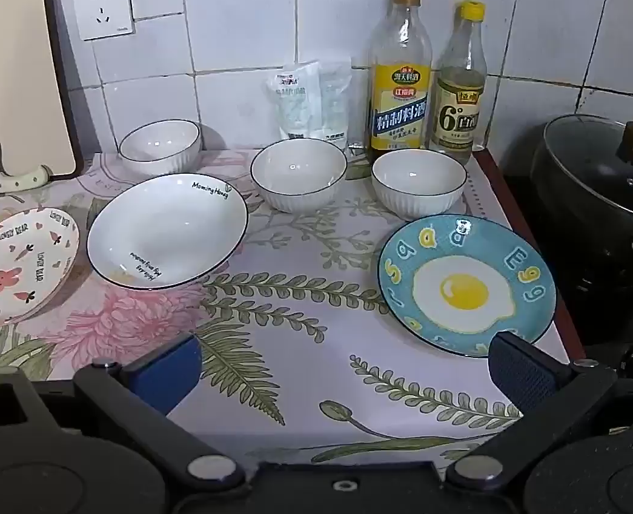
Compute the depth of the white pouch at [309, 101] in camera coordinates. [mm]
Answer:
605 millimeters
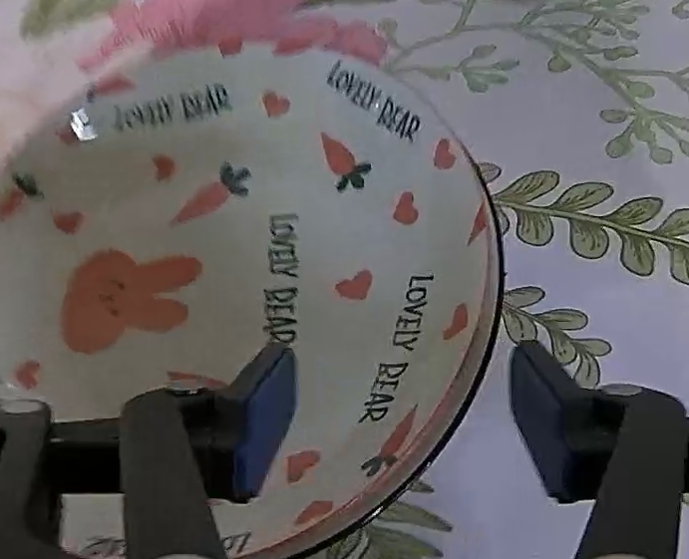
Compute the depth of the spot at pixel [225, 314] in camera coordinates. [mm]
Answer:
264 millimeters
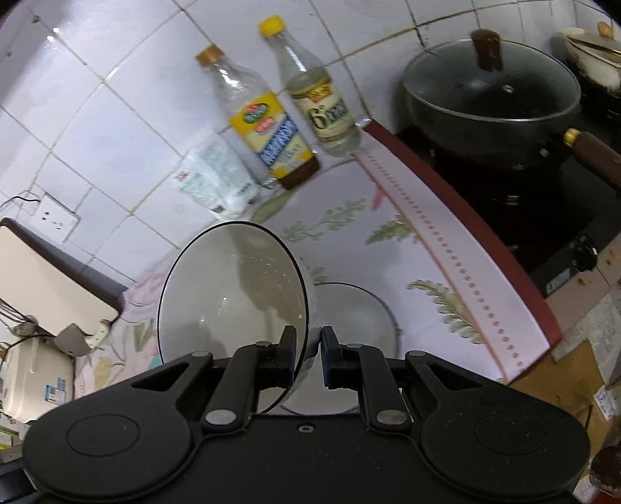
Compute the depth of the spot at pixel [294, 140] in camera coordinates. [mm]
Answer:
403 millimeters
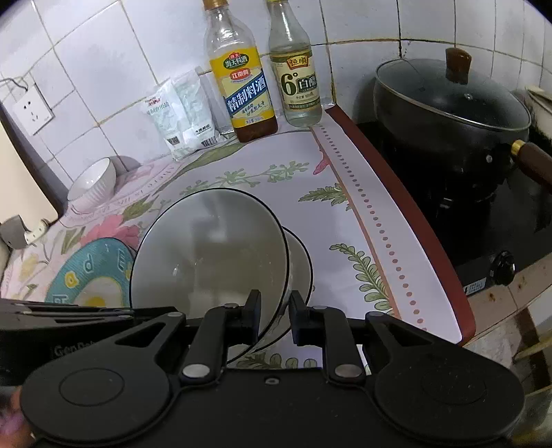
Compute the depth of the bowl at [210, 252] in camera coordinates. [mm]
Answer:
179 millimeters
